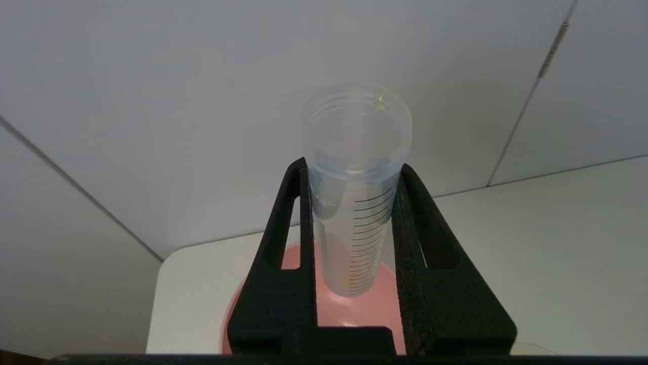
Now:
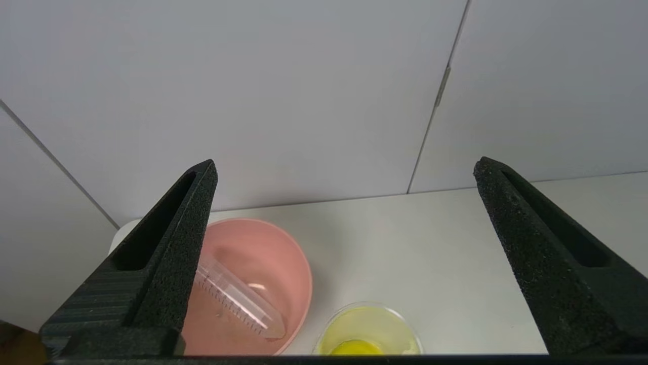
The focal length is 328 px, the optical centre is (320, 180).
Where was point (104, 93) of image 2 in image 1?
[142, 103]
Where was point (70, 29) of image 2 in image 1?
[97, 23]
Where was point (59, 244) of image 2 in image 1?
[101, 280]
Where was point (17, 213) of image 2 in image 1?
[54, 253]
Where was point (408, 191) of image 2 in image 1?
[489, 184]
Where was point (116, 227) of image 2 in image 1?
[159, 259]
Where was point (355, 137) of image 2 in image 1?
[439, 124]
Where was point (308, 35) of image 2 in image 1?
out of view
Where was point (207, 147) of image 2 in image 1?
[264, 156]
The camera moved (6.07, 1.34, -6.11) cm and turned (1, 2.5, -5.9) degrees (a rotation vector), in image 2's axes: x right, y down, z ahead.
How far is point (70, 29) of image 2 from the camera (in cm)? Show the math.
Same point in image 1: (97, 23)
Lens distortion: small
With the camera's turn undone = (97, 23) rotated by (-1, -2.5, 5.9) degrees = (95, 2)
Parallax in y = 2 − 29 = -27 px
Pixels from centre = 2 − 180 = -178 px
Depth = (focal length × move down − pixels from centre × move ahead) / parallax = (328 × 1.34 − (-178) × (-6.11)) / (-27) = (439.52 − 1087.58) / (-27) = -648.06 / (-27) = 24.0 cm
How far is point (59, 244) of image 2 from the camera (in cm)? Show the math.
Same point in image 1: (101, 280)
Lens distortion: small
With the camera's turn undone = (101, 280) rotated by (-1, -2.5, 5.9) degrees = (69, 265)
Parallax in y = 265 − 244 = 21 px
Pixels from centre = 265 − 180 = 85 px
Depth = (focal length × move down − pixels from centre × move ahead) / parallax = (328 × 1.34 − 85 × (-6.11)) / 21 = (439.52 − (-519.35)) / 21 = 958.87 / 21 = 45.7 cm
